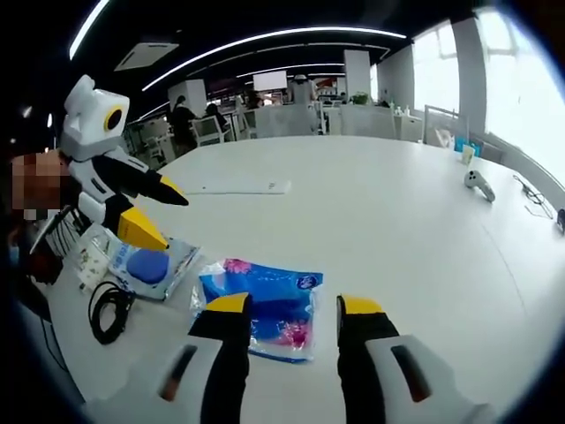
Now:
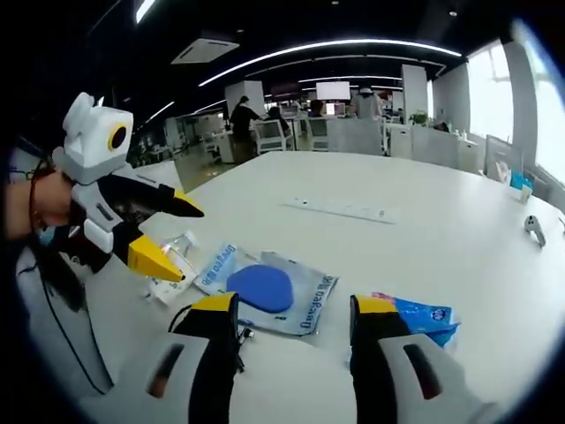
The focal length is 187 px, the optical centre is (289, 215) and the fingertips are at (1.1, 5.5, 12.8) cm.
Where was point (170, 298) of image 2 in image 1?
[92, 281]
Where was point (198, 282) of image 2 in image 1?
[110, 266]
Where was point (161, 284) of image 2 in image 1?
[84, 270]
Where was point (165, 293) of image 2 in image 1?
[88, 278]
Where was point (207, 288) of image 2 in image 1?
[116, 271]
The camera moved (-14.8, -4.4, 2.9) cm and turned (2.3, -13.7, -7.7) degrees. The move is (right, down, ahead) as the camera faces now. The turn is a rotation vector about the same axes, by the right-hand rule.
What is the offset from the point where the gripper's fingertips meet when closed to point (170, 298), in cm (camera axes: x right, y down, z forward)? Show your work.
Same point in image 1: (92, 281)
Lens distortion: noticeable, but triangulation still works here
Without the rotation = (92, 281) rotated by (-2.3, 13.7, 7.7) degrees = (161, 257)
Shift in y = 257 − 298 = -41 px
Pixels from centre = 257 − 215 = 42 px
Depth = (focal length × move down − pixels from centre × move ahead) / shift = (187 × (-4.4) − 42 × 2.9) / (-41) = (-822.8 − 121.8) / (-41) = -944.6 / (-41) = 23.0 cm
Right of the camera ≈ -18.9 cm
Down from the camera ≈ 13.2 cm
From the fingertips = (right, down, depth) − fingertips = (-18.9, 13.2, 23.0) − (1.1, 5.5, 12.8) = (-20.0, 7.7, 10.2) cm
Would closing now pinch that exact spot? no
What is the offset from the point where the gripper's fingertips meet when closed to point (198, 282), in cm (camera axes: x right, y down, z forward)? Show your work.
Same point in image 1: (110, 266)
Lens distortion: noticeable, but triangulation still works here
Without the rotation = (110, 266) rotated by (-2.3, 13.7, 7.7) degrees = (175, 247)
Shift in y = 247 − 282 = -35 px
Pixels from centre = 247 − 215 = 32 px
Depth = (focal length × move down − pixels from centre × move ahead) / shift = (187 × (-4.4) − 32 × 2.9) / (-35) = (-822.8 − 92.8) / (-35) = -915.6 / (-35) = 26.2 cm
Right of the camera ≈ -14.9 cm
Down from the camera ≈ 10.9 cm
From the fingertips = (right, down, depth) − fingertips = (-14.9, 10.9, 26.2) − (1.1, 5.5, 12.8) = (-16.0, 5.4, 13.4) cm
Would closing now pinch that exact spot? no
